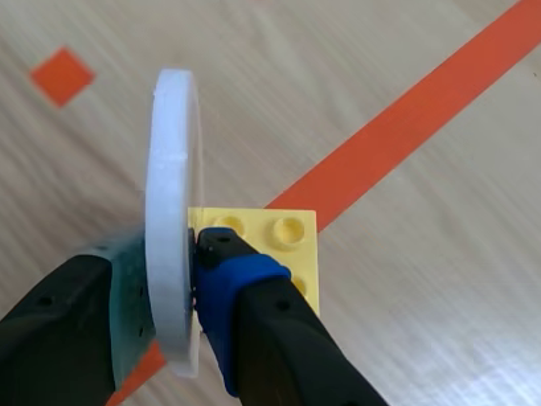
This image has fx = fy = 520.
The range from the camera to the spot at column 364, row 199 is 192 mm.
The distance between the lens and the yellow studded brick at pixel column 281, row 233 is 146 mm.
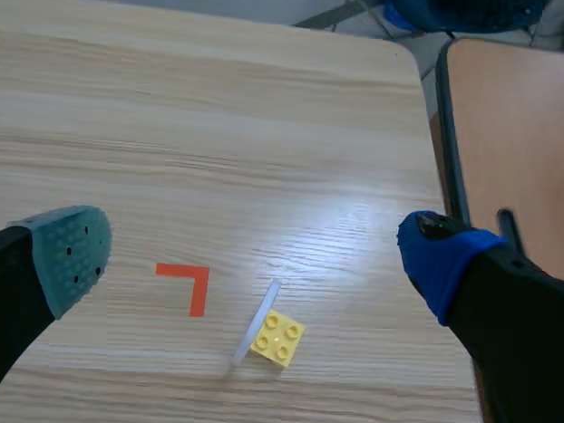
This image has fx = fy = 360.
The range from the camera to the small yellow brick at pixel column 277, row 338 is 256 mm.
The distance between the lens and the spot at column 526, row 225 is 352 mm.
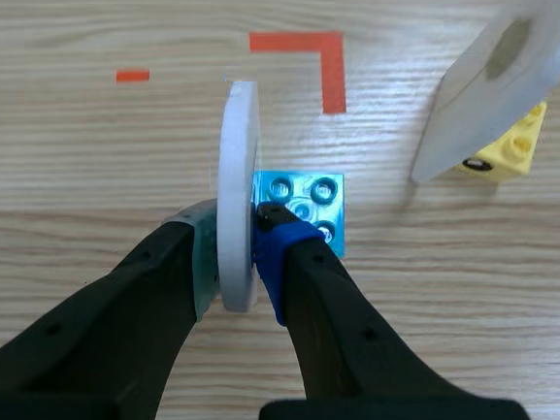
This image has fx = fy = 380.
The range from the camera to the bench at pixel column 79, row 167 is 166 mm.
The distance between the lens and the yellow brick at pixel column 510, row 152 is 144 mm.
